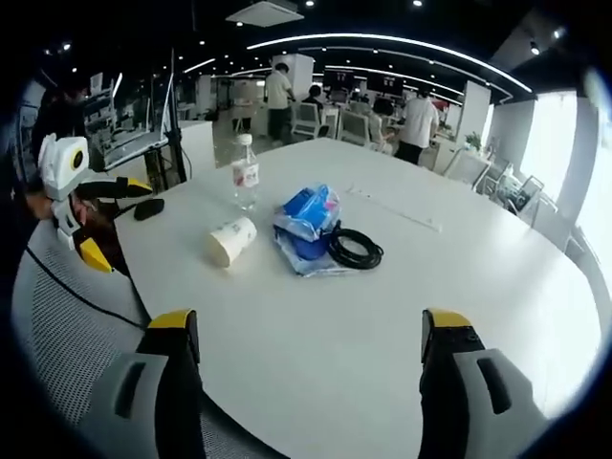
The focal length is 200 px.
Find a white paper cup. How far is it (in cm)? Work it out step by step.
Location: (231, 239)
Edges: (217, 228), (242, 251)
Apparent size = sqrt((242 - 217)^2 + (251 - 228)^2) = 34 px
Actual size: about 5.6 cm
Distance from the camera = focal length * actual size / apparent size = 200 * 5.6 / 34 = 32.9 cm
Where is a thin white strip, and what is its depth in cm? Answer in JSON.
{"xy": [397, 210], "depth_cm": 52.8}
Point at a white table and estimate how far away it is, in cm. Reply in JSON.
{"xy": [382, 344], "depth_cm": 23.3}
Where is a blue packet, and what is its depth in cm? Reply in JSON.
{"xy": [308, 212], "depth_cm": 39.1}
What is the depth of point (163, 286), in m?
0.268
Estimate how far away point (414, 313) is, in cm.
27.4
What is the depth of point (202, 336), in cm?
21.9
